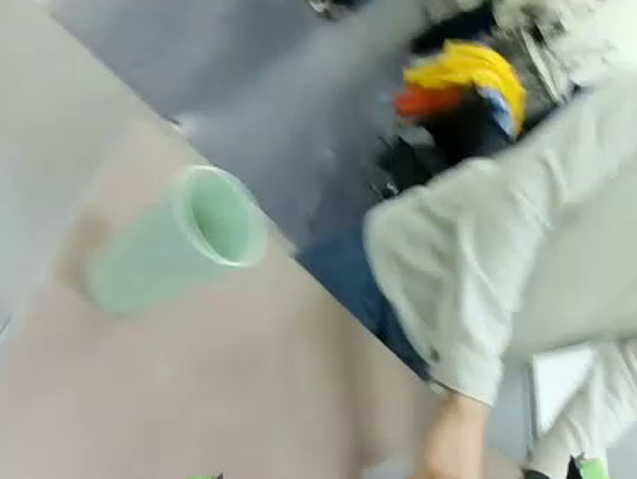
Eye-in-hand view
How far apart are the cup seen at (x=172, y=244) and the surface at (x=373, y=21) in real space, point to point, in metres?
3.84
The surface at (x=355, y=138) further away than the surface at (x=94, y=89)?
yes
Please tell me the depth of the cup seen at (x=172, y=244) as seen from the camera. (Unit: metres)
0.47
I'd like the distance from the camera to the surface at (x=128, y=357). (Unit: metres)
0.56
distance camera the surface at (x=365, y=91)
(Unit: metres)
3.41
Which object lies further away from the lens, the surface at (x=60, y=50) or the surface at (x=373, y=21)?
surface at (x=373, y=21)
